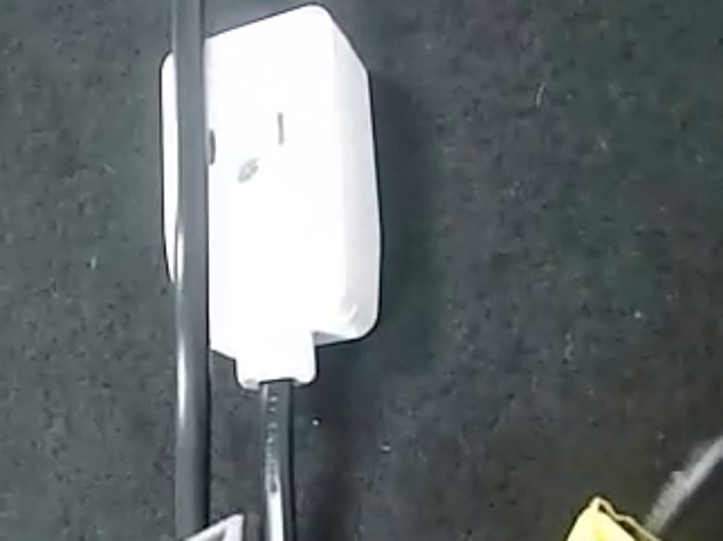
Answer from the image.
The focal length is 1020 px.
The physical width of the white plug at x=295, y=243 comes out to 2.6 cm.
